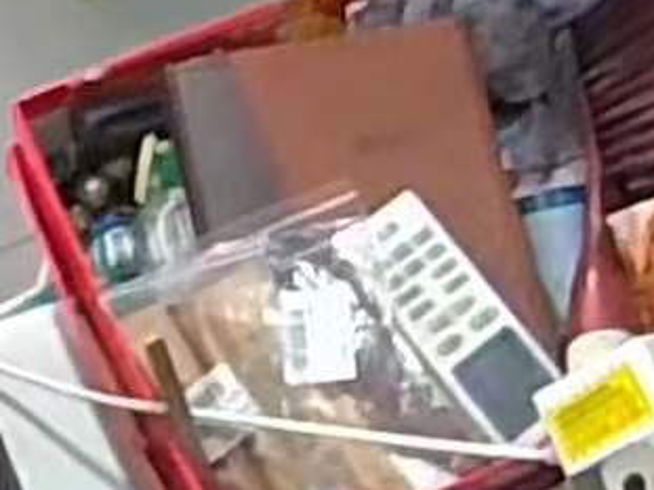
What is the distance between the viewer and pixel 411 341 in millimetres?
683

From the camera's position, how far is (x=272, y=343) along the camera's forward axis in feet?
2.21

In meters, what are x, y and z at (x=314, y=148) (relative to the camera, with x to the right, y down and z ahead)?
(-0.006, -0.043, 0.715)

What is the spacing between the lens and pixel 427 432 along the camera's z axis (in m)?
0.67

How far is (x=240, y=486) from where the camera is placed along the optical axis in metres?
0.67

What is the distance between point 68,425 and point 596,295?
247 millimetres

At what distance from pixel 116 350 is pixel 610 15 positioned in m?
0.28

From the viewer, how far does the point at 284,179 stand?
2.330 feet

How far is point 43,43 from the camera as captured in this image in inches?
63.64

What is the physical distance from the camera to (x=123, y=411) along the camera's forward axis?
0.73 meters

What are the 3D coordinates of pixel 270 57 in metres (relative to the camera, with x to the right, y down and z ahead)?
(-0.026, -0.085, 0.722)

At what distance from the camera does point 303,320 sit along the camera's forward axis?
67.8 cm

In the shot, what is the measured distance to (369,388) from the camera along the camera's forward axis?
67.5cm

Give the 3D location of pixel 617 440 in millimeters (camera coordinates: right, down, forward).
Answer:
(101, 68, 565)
